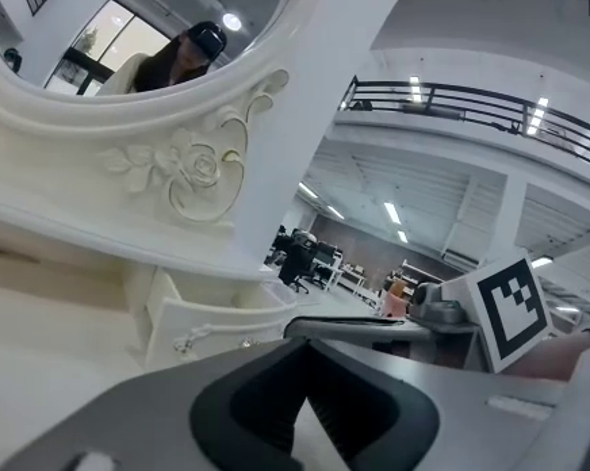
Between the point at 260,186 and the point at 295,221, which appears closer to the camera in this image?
the point at 260,186

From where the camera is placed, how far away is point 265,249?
1.705ft

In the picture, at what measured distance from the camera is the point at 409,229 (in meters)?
4.528

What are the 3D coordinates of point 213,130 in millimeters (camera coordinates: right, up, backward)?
(-126, 161, -284)

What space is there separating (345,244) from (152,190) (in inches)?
204.07

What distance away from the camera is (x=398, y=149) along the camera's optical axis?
2.302 meters

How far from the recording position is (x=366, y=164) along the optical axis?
11.357ft

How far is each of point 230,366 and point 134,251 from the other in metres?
0.148

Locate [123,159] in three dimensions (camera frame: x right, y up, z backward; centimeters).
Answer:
(-22.1, 9.9, -21.3)

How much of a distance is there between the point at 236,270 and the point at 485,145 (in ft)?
9.344

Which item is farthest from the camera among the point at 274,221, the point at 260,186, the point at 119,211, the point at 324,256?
the point at 324,256

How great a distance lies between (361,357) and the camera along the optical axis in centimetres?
7.9

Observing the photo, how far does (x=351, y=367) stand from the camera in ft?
0.235

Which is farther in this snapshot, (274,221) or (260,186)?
(274,221)

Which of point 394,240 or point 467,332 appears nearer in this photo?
point 467,332

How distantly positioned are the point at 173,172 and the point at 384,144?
9.032 ft

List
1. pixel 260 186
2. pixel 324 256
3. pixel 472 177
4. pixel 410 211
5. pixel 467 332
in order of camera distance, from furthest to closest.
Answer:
1. pixel 324 256
2. pixel 410 211
3. pixel 472 177
4. pixel 260 186
5. pixel 467 332

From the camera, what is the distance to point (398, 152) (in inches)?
93.22

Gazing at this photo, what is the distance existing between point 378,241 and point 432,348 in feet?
17.308

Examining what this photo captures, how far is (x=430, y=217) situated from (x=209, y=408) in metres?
4.636

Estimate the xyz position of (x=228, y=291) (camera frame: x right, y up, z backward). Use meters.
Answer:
(-0.091, -0.076, -0.265)

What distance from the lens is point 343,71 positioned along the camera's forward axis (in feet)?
1.573

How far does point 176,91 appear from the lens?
8.47 inches
